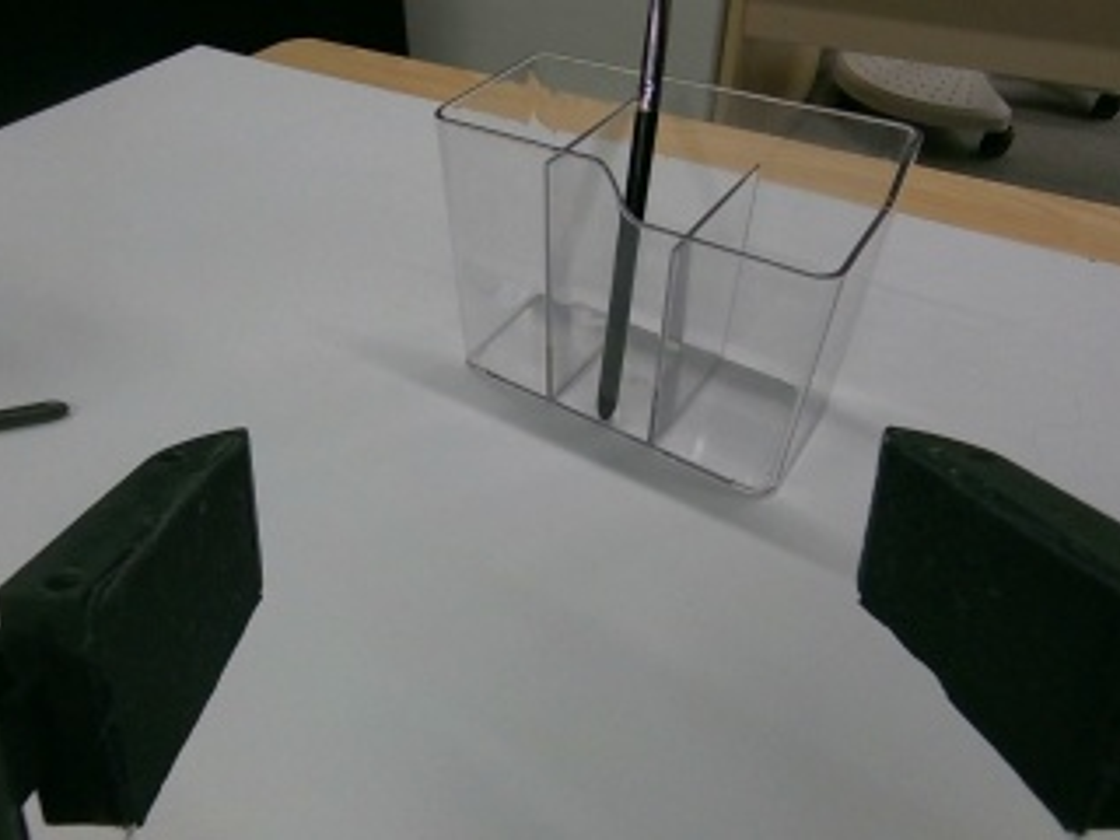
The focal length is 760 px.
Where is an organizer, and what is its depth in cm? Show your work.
Pixel: (757, 232)
Edge pixels: (577, 412), (693, 86)
Span in pixels = sqrt((693 - 577)**2 + (412 - 86)**2) = 346 px
Real span ~ 11.3 cm
Distance = focal length * real span / span in pixels = 760 * 11.3 / 346 = 24.8 cm
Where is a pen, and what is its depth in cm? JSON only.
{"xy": [656, 36], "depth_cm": 23.3}
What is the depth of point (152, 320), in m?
0.338
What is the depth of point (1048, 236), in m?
0.374
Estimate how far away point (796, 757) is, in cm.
18.8
